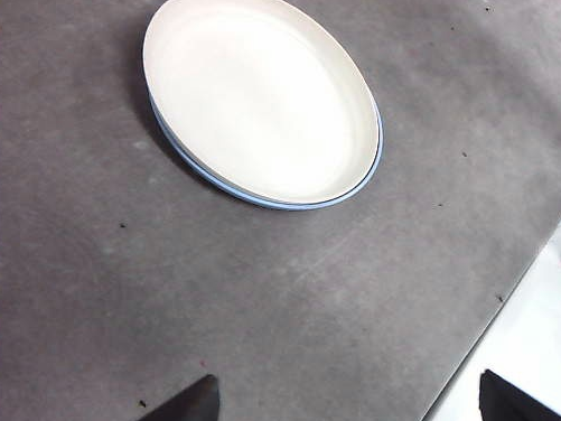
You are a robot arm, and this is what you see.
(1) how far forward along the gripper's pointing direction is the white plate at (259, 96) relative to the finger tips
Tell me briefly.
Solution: Close to 36.3 cm.
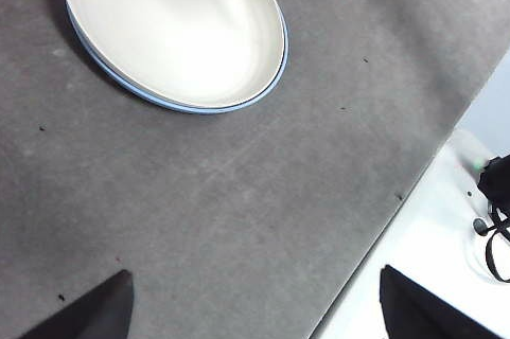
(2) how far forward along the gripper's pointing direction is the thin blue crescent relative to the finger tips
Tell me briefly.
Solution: Close to 27.8 cm.
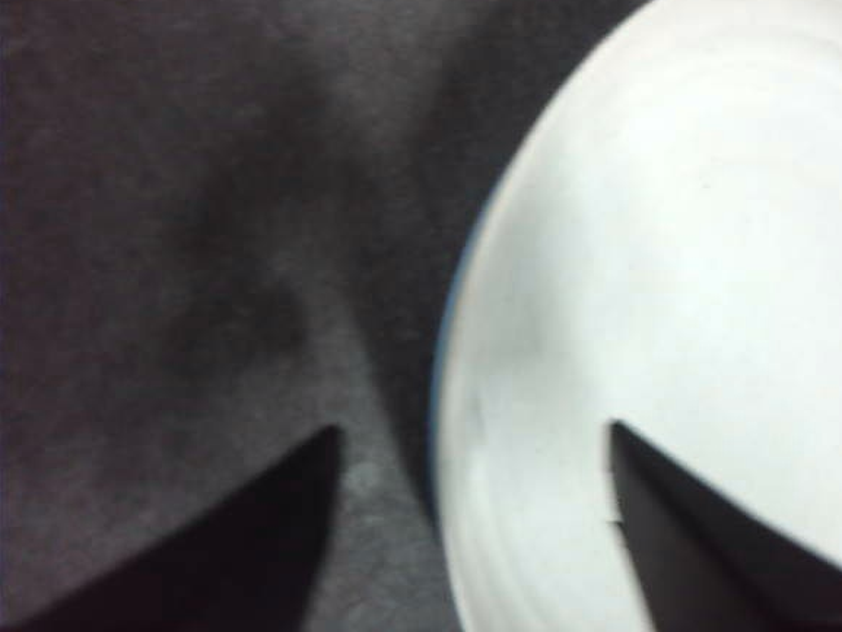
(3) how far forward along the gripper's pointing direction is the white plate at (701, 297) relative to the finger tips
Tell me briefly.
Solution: Close to 3.3 cm.
